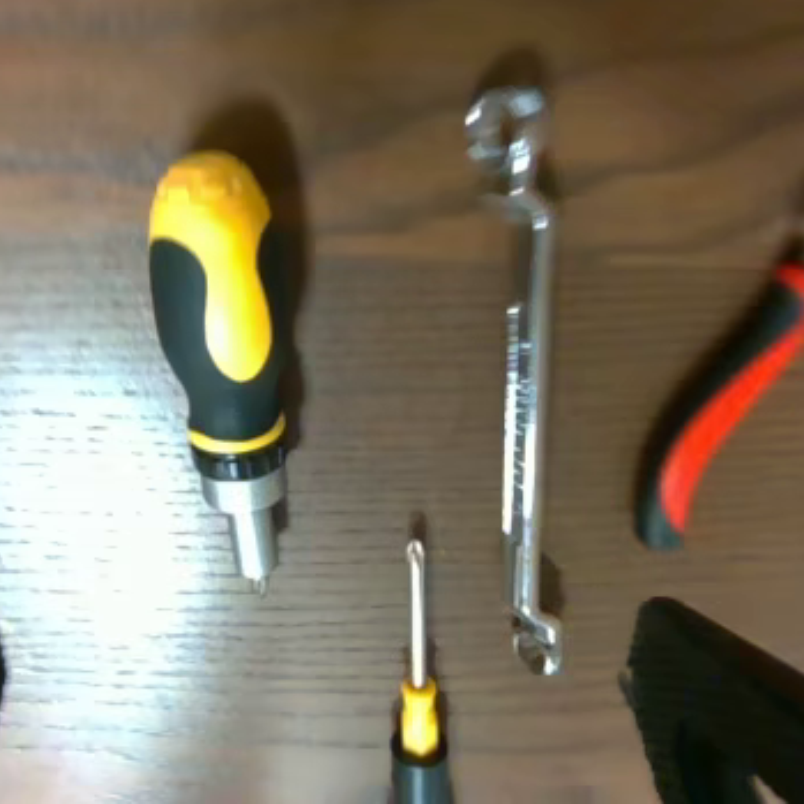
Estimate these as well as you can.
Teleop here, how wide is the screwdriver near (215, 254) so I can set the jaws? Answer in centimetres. 2.4 centimetres
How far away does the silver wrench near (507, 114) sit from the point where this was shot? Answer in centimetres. 17.3 centimetres
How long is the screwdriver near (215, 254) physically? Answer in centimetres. 8.6 centimetres
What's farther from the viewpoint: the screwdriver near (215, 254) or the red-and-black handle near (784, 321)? the red-and-black handle
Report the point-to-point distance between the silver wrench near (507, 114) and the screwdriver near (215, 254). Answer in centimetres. 7.6 centimetres
